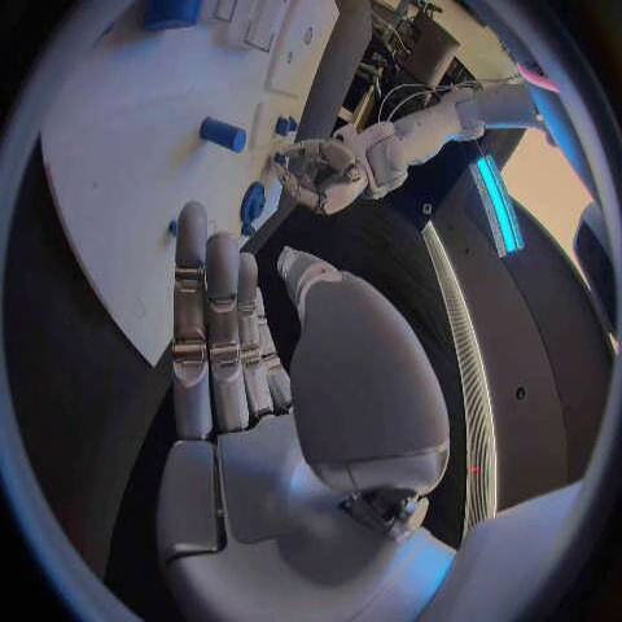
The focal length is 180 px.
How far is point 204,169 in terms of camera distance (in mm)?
128

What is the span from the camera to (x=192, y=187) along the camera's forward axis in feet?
0.410

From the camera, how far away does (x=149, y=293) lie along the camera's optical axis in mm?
128

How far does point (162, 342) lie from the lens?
185mm

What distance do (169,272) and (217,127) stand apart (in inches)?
4.77

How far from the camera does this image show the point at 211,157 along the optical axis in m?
0.129

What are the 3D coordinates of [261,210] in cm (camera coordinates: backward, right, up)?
(-28.7, -8.1, 14.4)

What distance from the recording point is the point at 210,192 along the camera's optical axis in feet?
0.515

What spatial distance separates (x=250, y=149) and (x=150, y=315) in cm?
20.4

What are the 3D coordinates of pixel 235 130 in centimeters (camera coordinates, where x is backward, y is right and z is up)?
(-9.8, -5.3, 10.9)

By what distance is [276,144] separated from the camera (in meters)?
0.244

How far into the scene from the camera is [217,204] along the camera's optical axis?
0.182 meters

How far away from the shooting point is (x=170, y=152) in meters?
0.084

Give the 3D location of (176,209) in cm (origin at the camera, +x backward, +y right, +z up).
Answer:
(-11.9, -11.4, 7.2)
